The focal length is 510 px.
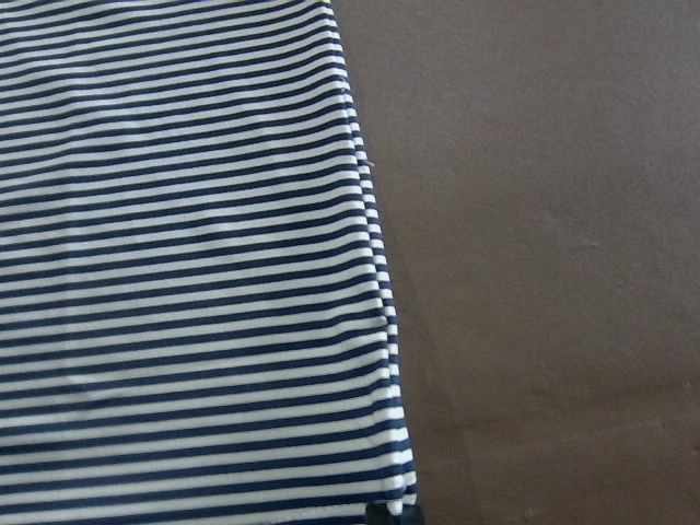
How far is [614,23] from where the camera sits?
0.677 feet

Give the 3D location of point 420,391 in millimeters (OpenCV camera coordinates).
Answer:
(23, 44, 169)

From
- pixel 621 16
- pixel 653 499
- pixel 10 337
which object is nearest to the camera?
pixel 653 499

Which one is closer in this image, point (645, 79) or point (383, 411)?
point (383, 411)

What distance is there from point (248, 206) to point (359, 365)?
0.242ft

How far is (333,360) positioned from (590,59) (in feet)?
0.51

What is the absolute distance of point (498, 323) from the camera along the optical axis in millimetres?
174

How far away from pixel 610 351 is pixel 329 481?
0.333ft

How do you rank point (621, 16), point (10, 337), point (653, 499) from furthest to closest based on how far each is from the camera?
1. point (621, 16)
2. point (10, 337)
3. point (653, 499)

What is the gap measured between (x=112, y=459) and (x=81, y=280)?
6.6cm

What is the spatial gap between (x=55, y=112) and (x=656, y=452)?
0.852 ft

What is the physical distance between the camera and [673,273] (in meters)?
0.17

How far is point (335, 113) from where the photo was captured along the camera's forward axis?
0.20 meters

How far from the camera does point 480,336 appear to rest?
0.17m

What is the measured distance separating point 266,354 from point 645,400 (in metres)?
0.12

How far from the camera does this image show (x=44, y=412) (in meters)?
0.17

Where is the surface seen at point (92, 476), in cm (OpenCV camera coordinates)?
(-8.6, 7.2, 16.7)

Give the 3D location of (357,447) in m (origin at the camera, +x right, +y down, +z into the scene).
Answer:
(0.002, 0.060, 0.162)

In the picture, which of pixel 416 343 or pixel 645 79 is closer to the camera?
pixel 416 343

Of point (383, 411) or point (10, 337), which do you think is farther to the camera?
point (10, 337)

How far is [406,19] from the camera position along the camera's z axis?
21.6 cm

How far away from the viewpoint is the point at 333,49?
0.679 feet

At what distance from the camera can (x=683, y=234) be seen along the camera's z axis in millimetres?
178
